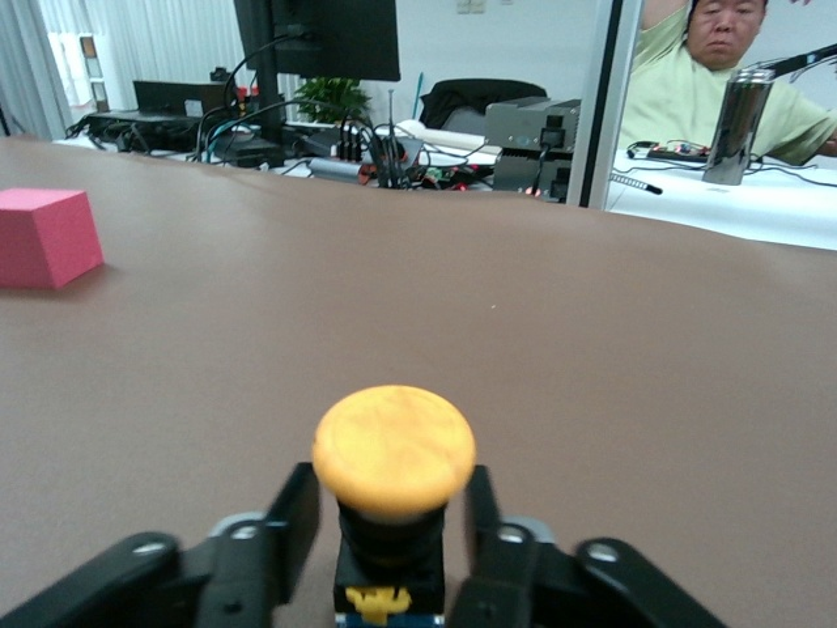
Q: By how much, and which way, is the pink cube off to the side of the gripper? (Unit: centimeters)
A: 25.3 centimeters left
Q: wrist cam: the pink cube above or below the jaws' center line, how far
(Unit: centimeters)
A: 9.8 centimeters up
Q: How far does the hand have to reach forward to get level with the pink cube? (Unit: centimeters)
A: 19.9 centimeters
